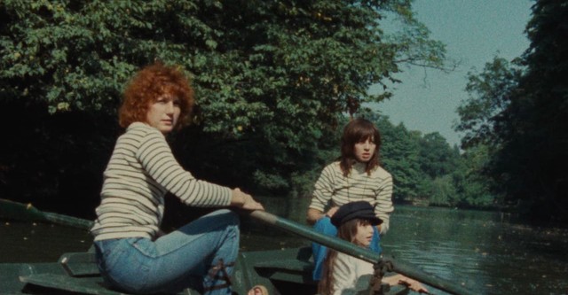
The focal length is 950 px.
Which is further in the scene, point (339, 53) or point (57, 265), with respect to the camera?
point (339, 53)

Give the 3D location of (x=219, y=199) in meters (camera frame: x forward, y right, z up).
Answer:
(4.39, -0.30, -0.24)

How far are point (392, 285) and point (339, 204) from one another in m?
1.74

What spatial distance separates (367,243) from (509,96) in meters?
62.4

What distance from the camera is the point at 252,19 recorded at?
846 inches

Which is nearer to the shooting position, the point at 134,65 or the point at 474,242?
the point at 134,65

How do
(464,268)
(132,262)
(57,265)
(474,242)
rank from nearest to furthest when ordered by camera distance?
(132,262), (57,265), (464,268), (474,242)

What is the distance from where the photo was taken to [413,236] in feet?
99.0

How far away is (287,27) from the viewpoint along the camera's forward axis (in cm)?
2138

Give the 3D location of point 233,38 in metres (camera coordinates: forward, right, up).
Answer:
(21.22, -1.12, 2.45)

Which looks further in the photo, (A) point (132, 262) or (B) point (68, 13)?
(B) point (68, 13)

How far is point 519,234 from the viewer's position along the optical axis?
3734 centimetres

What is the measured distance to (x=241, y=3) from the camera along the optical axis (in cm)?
2089

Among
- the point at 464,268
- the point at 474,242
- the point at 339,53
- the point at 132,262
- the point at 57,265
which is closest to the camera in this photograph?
the point at 132,262

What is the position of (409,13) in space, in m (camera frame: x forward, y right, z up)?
(30.48, 4.04, 4.31)

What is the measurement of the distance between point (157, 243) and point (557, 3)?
3368 centimetres

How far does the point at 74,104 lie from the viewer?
18016mm

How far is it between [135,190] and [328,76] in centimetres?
1574

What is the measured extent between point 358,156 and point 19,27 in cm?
1195

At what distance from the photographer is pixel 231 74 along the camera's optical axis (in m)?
19.5

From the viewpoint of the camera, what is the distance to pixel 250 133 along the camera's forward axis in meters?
23.3

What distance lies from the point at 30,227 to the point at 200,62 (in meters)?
5.50

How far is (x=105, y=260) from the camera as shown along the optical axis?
4.40 m
